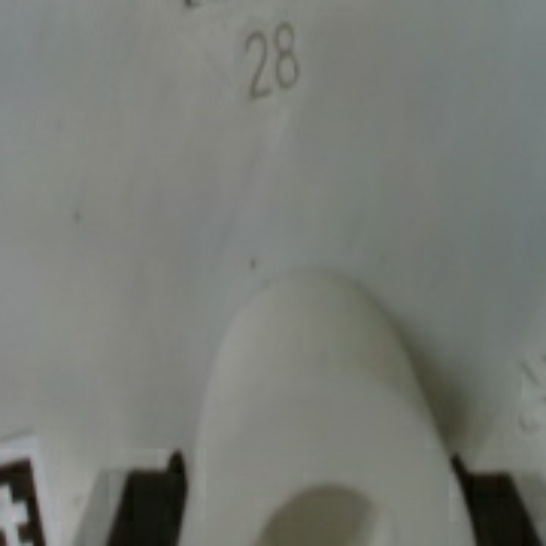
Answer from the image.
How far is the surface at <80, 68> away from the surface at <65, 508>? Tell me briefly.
Roughly 0.050 m in a straight line.
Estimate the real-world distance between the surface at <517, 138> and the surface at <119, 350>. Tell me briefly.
Roughly 0.076 m.
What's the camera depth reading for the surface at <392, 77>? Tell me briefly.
About 0.083 m.
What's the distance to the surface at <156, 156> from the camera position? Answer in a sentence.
It's about 0.085 m away.
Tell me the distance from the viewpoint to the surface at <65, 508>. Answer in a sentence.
That's 0.098 m.
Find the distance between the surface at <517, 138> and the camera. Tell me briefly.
Looks like 0.085 m.
